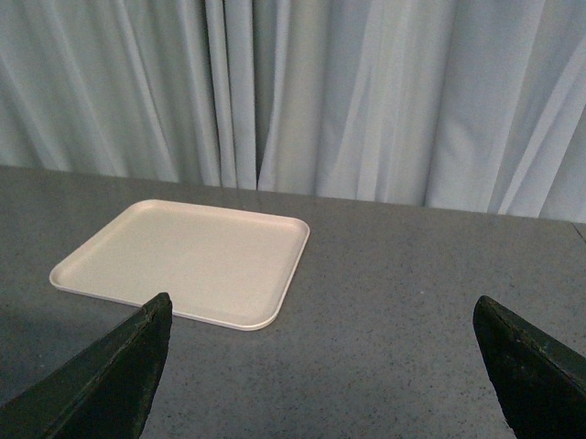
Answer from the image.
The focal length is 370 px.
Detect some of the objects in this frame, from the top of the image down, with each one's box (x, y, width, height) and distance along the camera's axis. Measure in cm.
- white curtain: [0, 0, 586, 222], 48.9 cm
- beige plastic tray: [49, 200, 260, 130], 48.3 cm

